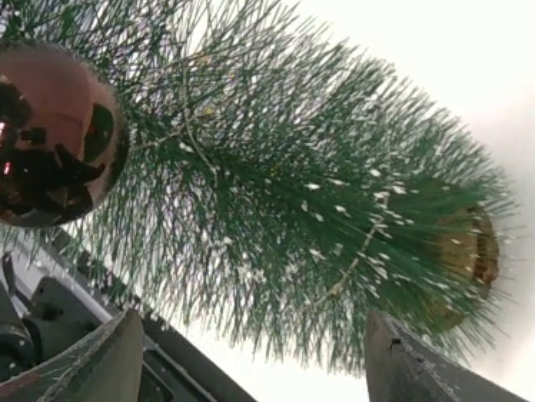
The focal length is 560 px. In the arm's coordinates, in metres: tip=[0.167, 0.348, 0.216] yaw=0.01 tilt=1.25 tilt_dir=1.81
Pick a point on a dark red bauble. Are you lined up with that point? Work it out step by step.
Dark red bauble: at (29, 129)
Spot straight below the gripper: (463, 377)
Gap right in the image ≈ 0.000 m
Gap up in the image ≈ 0.024 m
Image right, in the arm's axes = (cos(yaw), sin(yaw)) = (cos(0.01), sin(0.01)) = (1.000, 0.010)
Image up, in the arm's axes = (-sin(yaw), cos(yaw)) = (-0.010, 1.000)
Move = gap right × image right + gap up × image up = 0.000 × (1.000, 0.010) + 0.024 × (-0.010, 1.000) = (0.000, 0.024) m
Goal = tip + move = (0.167, 0.348) + (0.000, 0.024) = (0.167, 0.372) m
Length of the move = √(0.000² + 0.024²) = 0.024 m
Lined up (within 0.02 m)? 0.024 ≥ 0.02, so no
